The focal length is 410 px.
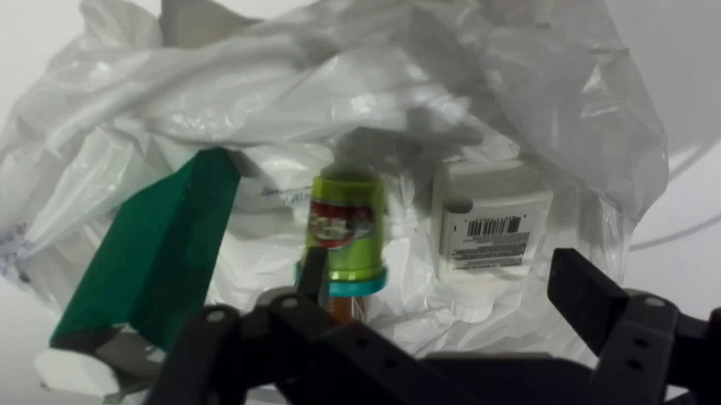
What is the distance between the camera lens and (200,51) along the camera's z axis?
13.9 centimetres

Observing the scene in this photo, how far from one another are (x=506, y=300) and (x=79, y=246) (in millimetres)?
263

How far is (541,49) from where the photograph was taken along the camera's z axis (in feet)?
0.39

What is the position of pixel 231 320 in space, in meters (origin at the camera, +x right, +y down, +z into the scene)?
(-0.033, 0.030, 0.106)

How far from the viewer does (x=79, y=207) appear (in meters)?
0.18

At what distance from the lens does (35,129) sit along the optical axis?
14.5 cm

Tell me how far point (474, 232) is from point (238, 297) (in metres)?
0.19

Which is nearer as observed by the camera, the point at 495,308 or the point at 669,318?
the point at 669,318

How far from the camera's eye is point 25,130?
14.4 cm

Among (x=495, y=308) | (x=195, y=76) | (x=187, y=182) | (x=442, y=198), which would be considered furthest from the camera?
(x=495, y=308)

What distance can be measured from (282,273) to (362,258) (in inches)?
3.67

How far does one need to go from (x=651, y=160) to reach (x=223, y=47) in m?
0.16

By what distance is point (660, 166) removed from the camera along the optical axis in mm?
164

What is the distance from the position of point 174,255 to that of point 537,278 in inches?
9.02

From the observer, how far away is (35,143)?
0.15 metres

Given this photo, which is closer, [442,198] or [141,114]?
[141,114]

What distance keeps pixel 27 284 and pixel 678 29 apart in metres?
0.32

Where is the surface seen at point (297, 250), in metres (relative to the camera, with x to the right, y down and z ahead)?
(-0.042, 0.032, 0.278)

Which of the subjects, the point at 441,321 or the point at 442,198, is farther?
the point at 441,321

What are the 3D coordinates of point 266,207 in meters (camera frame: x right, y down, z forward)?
(-0.057, 0.003, 0.249)

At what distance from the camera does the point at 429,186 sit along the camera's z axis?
0.24 metres

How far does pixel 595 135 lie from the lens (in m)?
0.15

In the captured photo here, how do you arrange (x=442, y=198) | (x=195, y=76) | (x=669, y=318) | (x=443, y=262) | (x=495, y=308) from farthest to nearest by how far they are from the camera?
1. (x=495, y=308)
2. (x=443, y=262)
3. (x=442, y=198)
4. (x=195, y=76)
5. (x=669, y=318)
